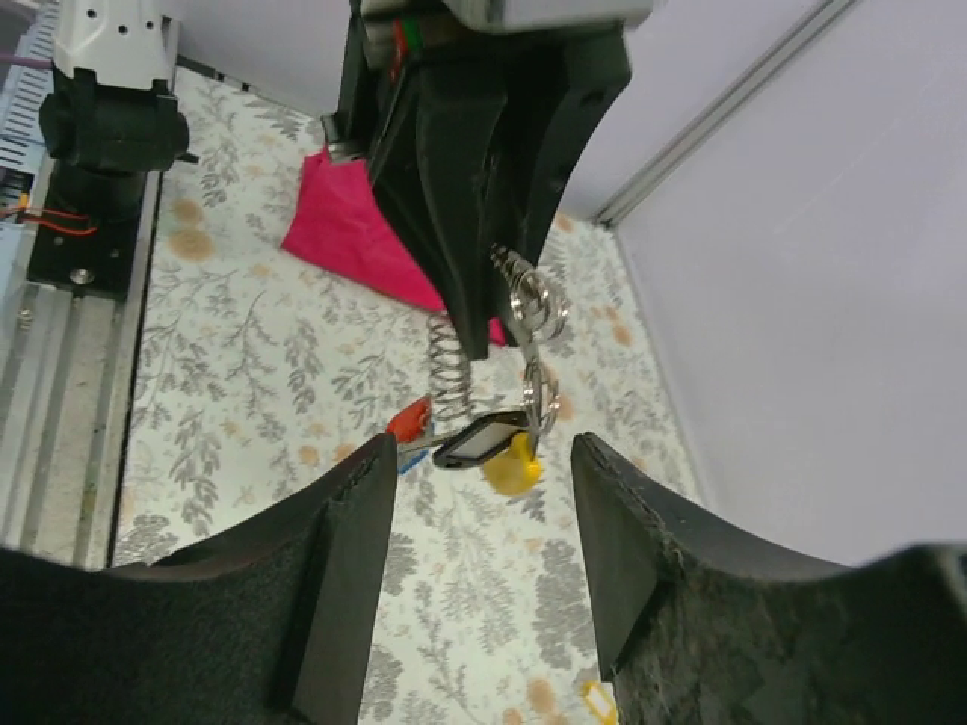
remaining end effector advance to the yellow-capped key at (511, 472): 0.024 m
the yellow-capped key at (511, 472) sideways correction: Right: 0.009 m
